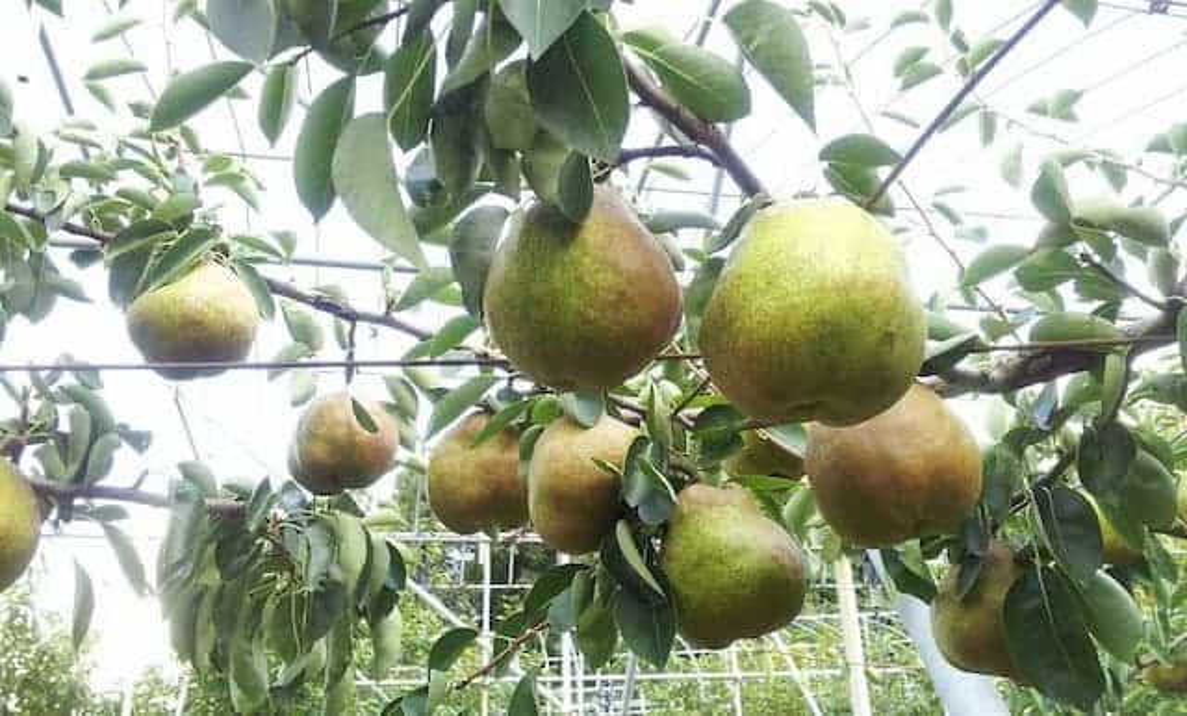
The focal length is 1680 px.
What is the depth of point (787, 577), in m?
0.973
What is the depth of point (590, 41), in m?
0.691
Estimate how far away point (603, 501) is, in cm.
101.0
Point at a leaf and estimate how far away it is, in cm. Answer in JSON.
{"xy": [373, 186], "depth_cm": 69.4}
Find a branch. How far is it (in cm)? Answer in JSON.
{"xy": [125, 496], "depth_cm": 119.6}
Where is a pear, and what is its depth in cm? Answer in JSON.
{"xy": [813, 318], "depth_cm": 74.8}
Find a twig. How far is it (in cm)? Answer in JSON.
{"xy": [694, 128], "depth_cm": 79.8}
